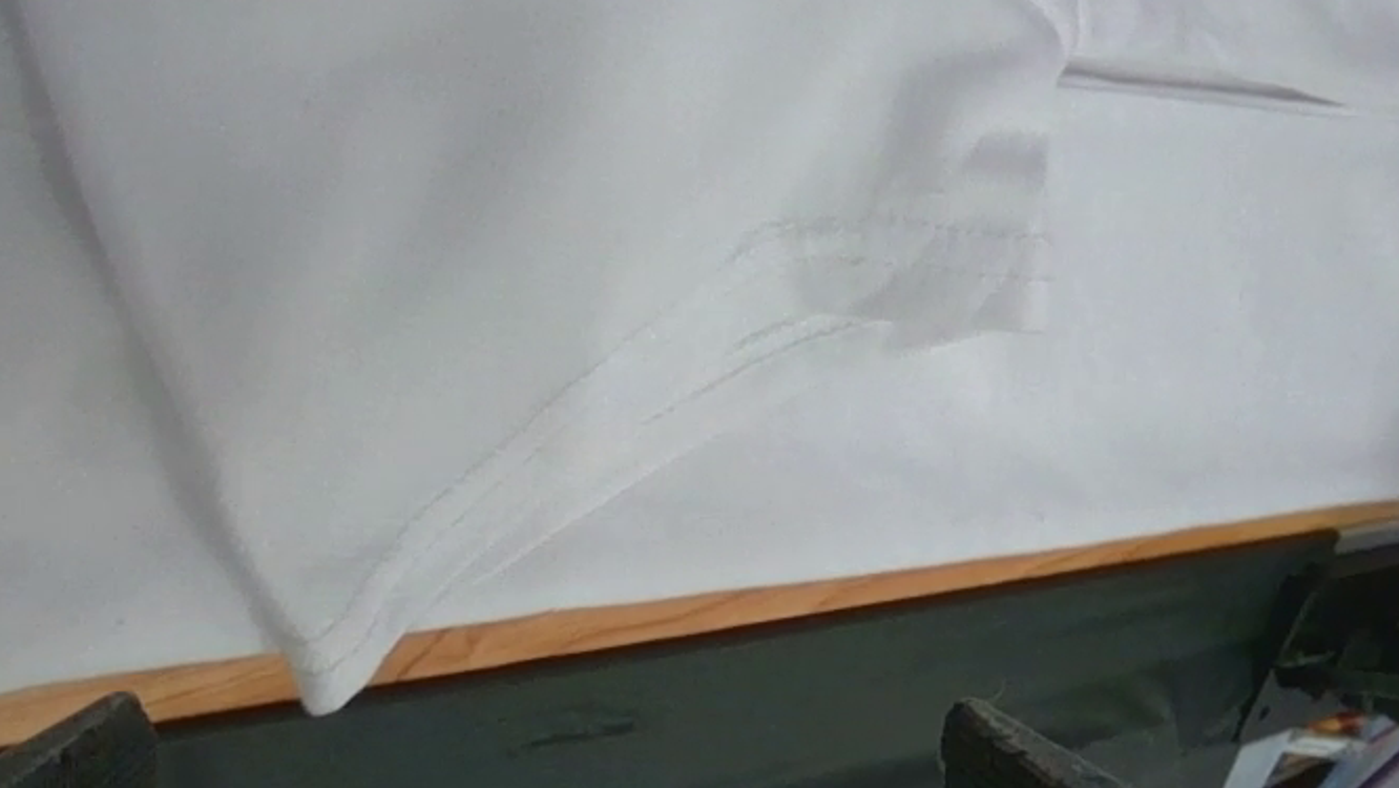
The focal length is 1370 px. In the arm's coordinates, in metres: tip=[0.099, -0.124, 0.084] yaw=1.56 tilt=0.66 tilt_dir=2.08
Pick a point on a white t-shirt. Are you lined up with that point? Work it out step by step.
White t-shirt: pixel (227, 242)
Where the gripper would land if lowered straight down: (248, 418)
Gap right in the picture ≈ 0.000 m
Gap up in the picture ≈ 0.028 m
Picture right, in the arm's axes = (cos(yaw), sin(yaw)) = (cos(1.56), sin(1.56)) = (0.011, 1.000)
Picture up, in the arm's axes = (-sin(yaw), cos(yaw)) = (-1.000, 0.011)
Move = gap right × picture right + gap up × picture up = 0.000 × (0.011, 1.000) + 0.028 × (-1.000, 0.011) = (-0.028, 0.000) m
Target = tip + move = (0.099, -0.124) + (-0.028, 0.000) = (0.071, -0.124) m
Distance to move = √((-0.028)² + 0.000²) = 0.028 m
Lined up (within 0.02 m)? 0.028 ≥ 0.02, so no
